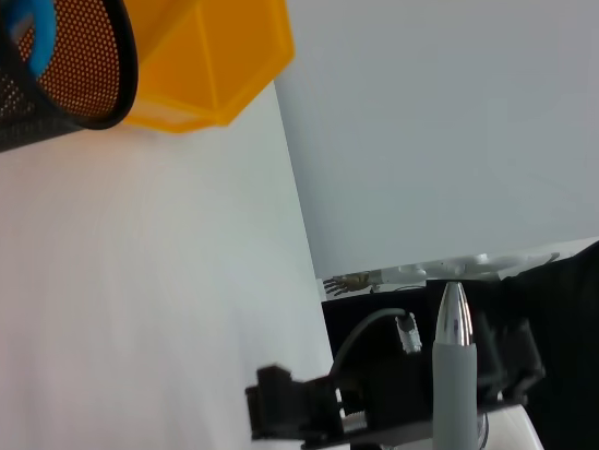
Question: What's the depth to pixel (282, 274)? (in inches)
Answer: 27.2 in

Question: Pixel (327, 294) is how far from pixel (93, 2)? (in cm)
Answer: 223.7 cm

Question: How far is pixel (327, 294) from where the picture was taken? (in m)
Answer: 2.482 m

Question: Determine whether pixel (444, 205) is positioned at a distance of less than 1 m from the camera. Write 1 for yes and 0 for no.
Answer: 1

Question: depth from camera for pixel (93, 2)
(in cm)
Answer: 28.2 cm

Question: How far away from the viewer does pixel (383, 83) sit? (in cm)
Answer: 77.7 cm

